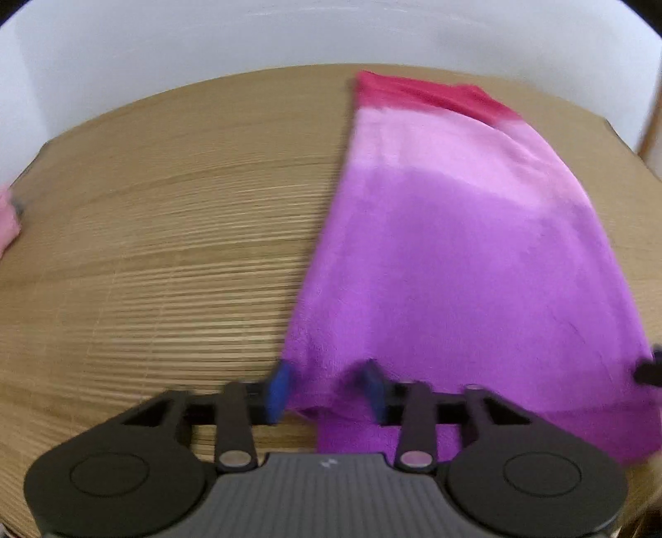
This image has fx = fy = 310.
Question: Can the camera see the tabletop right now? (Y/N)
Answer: Y.

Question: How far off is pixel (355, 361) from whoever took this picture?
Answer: 148 millimetres.

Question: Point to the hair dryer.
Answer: Not in the image.

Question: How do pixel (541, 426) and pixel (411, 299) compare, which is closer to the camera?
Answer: Pixel (541, 426).

